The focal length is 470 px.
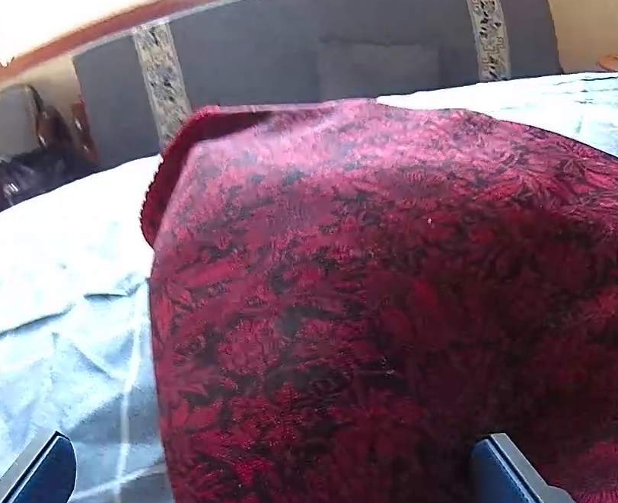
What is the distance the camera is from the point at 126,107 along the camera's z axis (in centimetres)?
142.4

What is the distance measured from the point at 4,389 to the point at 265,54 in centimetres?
135.9

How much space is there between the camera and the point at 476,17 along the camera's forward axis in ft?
4.417

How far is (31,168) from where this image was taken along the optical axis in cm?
100.2

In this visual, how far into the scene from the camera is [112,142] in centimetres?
145.2

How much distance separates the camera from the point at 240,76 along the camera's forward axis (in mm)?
1405

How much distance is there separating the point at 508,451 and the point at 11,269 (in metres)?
0.431

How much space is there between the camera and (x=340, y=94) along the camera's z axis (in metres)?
1.356

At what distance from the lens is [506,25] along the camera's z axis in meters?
1.355

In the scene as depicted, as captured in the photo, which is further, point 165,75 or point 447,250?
point 165,75

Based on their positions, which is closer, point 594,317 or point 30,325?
point 594,317

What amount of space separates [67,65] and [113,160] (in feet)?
1.535

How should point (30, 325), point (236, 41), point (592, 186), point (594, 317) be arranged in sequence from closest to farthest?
point (594, 317) < point (592, 186) < point (30, 325) < point (236, 41)

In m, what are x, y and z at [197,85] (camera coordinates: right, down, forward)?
(-0.348, -0.539, 1.414)

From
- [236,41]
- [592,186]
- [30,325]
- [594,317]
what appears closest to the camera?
[594,317]

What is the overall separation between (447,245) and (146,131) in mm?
1486

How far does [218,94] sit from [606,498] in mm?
1490

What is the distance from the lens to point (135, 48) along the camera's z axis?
4.501ft

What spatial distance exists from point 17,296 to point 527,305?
14.02 inches

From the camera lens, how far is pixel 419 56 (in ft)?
4.328

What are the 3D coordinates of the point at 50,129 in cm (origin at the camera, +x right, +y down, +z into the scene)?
(-90.5, -45.5, 144.7)

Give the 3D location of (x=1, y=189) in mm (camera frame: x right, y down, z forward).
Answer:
(-775, -177, 999)
